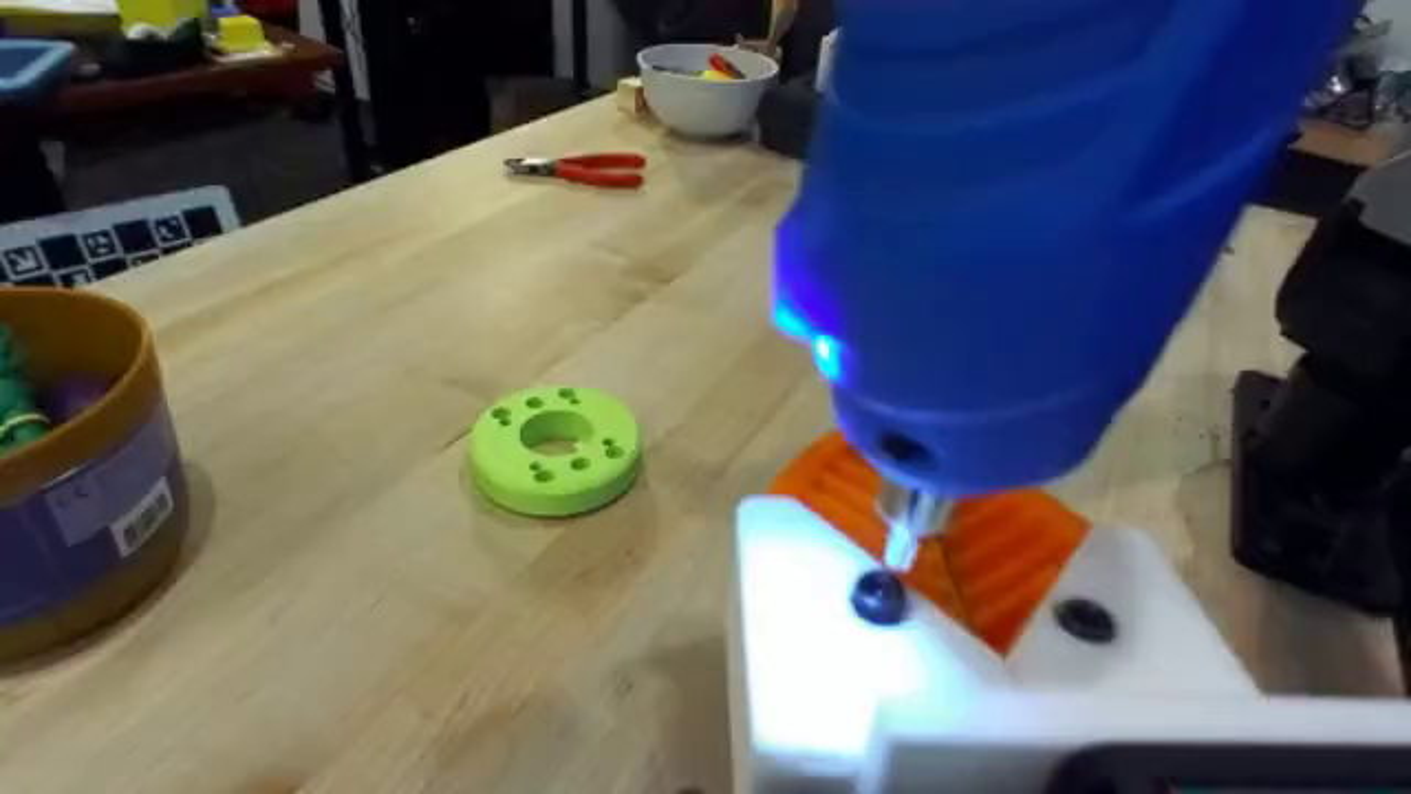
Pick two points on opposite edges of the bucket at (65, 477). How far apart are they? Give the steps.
Actual span ≈ 14.4 cm
Opposite edges: (94, 294), (94, 629)
Span in the image = 629 − 294 = 335 px
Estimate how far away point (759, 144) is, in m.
0.879
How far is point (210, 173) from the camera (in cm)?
299.8
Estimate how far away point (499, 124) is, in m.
2.426
